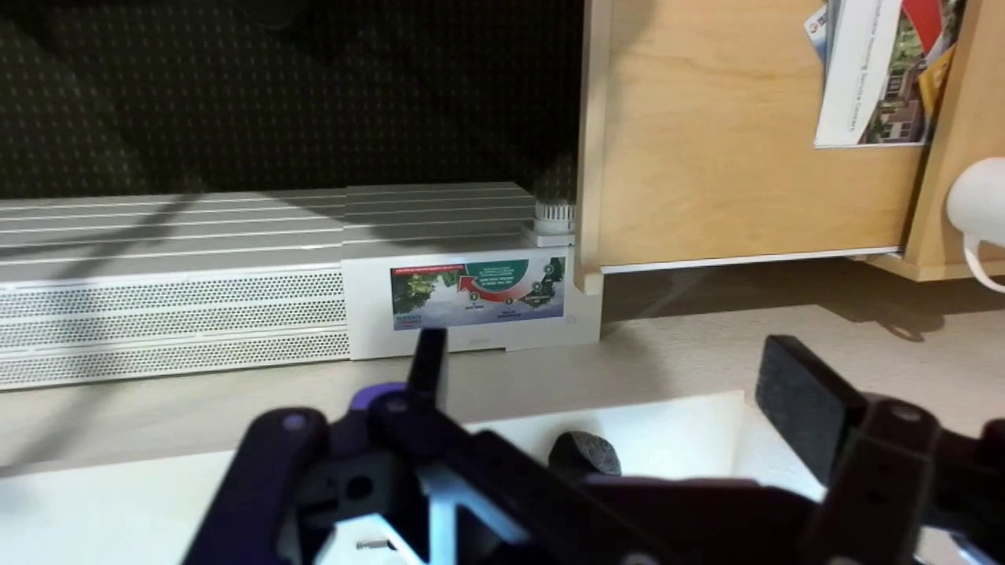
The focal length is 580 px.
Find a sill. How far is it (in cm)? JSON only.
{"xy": [440, 222], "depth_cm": 78.5}
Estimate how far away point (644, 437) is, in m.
0.575
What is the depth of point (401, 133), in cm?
115.3
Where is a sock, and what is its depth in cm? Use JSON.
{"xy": [584, 454], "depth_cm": 53.5}
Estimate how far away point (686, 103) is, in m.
0.557
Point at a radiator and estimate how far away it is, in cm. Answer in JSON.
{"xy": [173, 313], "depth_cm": 60.1}
